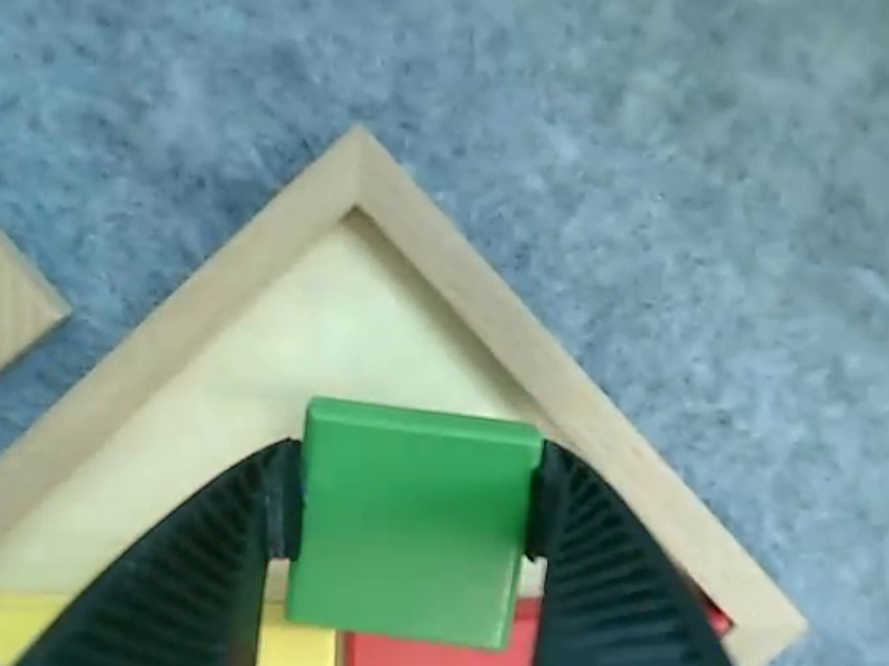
Query: Judging by the image, how wide do you think the green square is?
A: 3.5 cm B: 1.5 cm C: 2.3 cm
Result: A
